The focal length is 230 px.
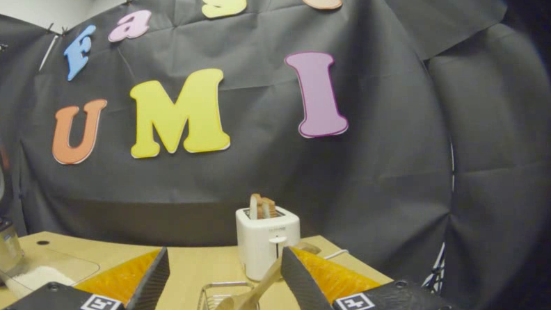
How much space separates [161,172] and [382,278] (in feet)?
2.269

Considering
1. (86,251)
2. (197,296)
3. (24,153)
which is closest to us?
(197,296)

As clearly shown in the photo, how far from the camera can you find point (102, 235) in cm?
61.8

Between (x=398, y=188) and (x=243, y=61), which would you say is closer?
(x=398, y=188)

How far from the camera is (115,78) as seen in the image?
2.325ft

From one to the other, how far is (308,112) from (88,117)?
82.8cm

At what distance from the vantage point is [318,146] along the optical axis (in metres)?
0.656

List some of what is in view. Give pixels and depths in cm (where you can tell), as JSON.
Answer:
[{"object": "clear rice container", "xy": [45, 270]}, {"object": "white toaster", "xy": [266, 238], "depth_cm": 41.6}]

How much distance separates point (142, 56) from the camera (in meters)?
0.724

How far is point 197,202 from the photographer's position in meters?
0.642

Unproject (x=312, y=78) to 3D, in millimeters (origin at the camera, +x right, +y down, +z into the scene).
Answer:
(124, -264, 662)

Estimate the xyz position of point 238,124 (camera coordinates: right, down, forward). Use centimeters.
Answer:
(-10.6, -10.5, 66.2)

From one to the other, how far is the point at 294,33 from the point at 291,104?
1.113 ft

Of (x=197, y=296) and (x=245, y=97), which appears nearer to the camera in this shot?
(x=197, y=296)

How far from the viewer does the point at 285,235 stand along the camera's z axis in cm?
42.7

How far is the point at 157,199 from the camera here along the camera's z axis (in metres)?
0.636

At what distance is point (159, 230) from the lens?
2.092 ft

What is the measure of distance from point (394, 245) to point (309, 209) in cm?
31.8
